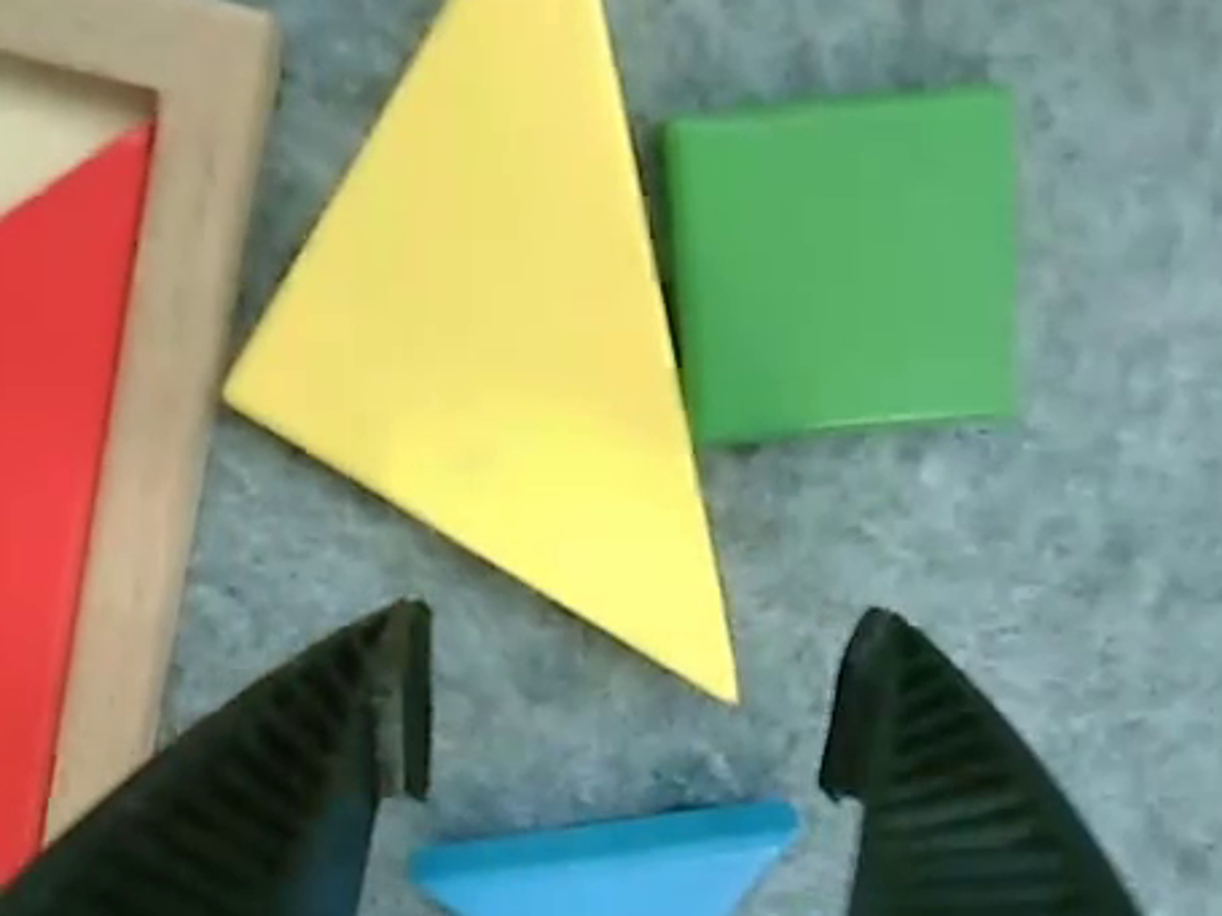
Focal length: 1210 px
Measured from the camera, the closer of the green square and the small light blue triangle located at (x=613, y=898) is the green square.
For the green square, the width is 36 mm.
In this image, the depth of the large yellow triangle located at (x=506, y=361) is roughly 130 mm.
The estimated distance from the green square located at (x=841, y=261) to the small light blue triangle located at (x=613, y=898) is 81 mm.
